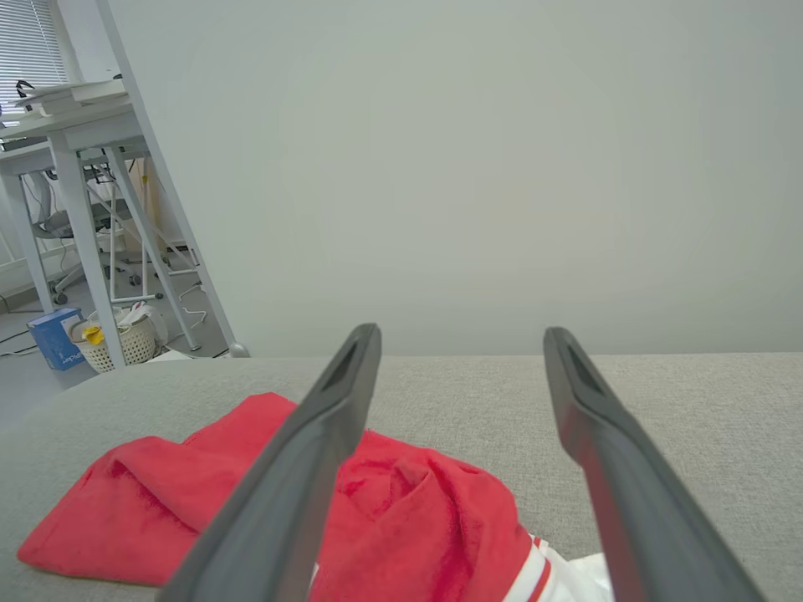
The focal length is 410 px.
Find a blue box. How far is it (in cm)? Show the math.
Position in the image: (58, 335)
Endpoints: (52, 313), (74, 366)
Size in pixels = sqrt((74 - 52)^2 + (366 - 313)^2) = 57 px
Physical size ≈ 19.8 cm
Distance from the camera = focal length * physical size / size in pixels = 410 * 19.8 / 57 = 142.4 cm
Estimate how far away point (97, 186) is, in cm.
201.0
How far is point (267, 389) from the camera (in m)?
0.427
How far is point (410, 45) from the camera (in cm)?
49.9
